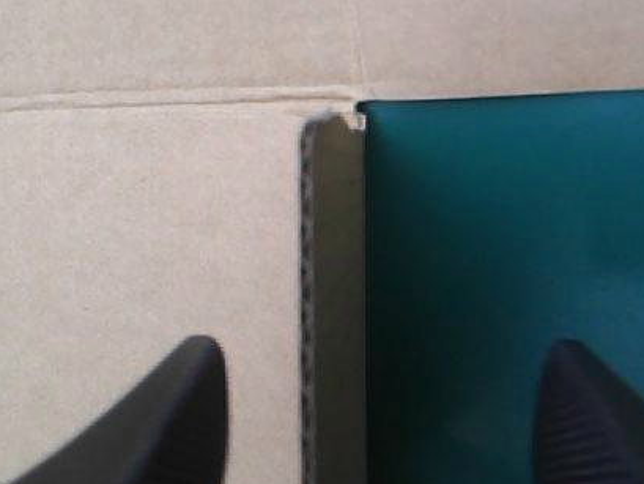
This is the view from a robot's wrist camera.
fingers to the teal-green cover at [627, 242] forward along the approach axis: 34 millimetres
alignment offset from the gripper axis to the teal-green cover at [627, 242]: 48 millimetres to the right; 11 millimetres up
